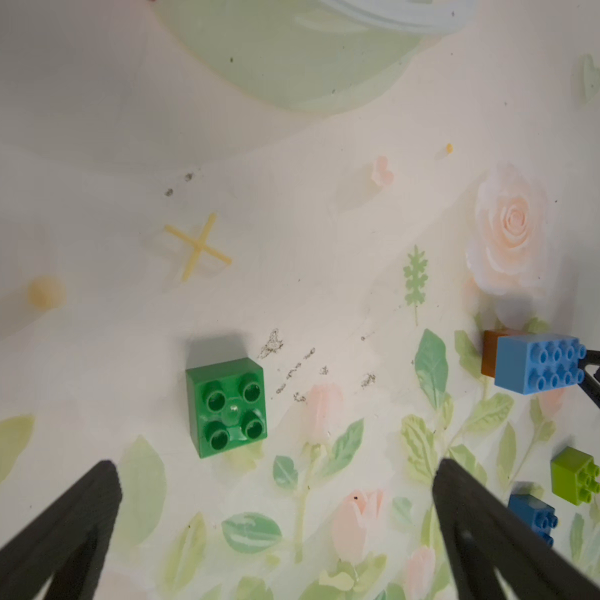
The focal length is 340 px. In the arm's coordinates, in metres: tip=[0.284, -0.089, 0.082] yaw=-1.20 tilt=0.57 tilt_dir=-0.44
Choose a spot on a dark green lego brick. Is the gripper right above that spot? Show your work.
Dark green lego brick: pixel (225, 386)
Where the gripper would land: (226, 406)
Gap right in the image ≈ 0.001 m
Gap up in the image ≈ 0.007 m
Image right, in the arm's axes = (cos(yaw), sin(yaw)) = (cos(-1.20), sin(-1.20)) = (0.362, -0.932)
Image up, in the arm's axes = (-sin(yaw), cos(yaw)) = (0.932, 0.362)
Move = gap right · image right + gap up · image up = 0.001 · (0.362, -0.932) + 0.007 · (0.932, 0.362) = (0.007, 0.002) m
New position = tip + move = (0.284, -0.089) + (0.007, 0.002) = (0.291, -0.087) m
Distance to move = √(0.007² + 0.002²) = 0.007 m
Lined up (within 0.02 m)? 0.007 < 0.02, so yes
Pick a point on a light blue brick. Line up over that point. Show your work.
Light blue brick: pixel (538, 359)
Where the gripper would land: (226, 406)
Gap right in the image ≈ 0.195 m
Gap up in the image ≈ 0.000 m
Image right, in the arm's axes = (cos(yaw), sin(yaw)) = (cos(-1.20), sin(-1.20)) = (0.362, -0.932)
Image up, in the arm's axes = (-sin(yaw), cos(yaw)) = (0.932, 0.362)
Move = gap right · image right + gap up · image up = 0.195 · (0.362, -0.932) + 0.000 · (0.932, 0.362) = (0.071, -0.182) m
New position = tip + move = (0.284, -0.089) + (0.071, -0.182) = (0.355, -0.271) m
Distance to move = √(0.071² + (-0.182)²) = 0.195 m
Already lined up (within 0.02 m)? 0.195 ≥ 0.02, so no
